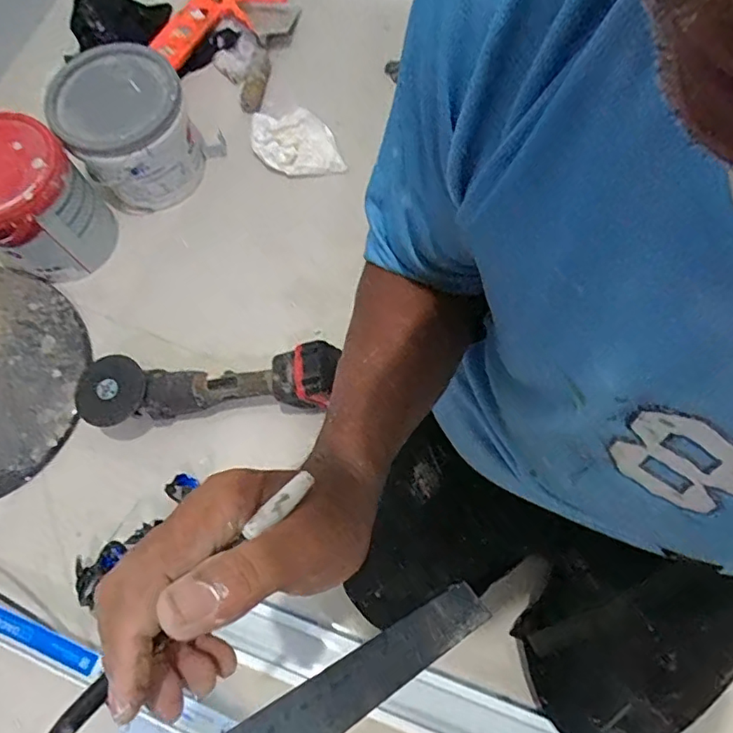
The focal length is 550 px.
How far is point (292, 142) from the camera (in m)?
0.96
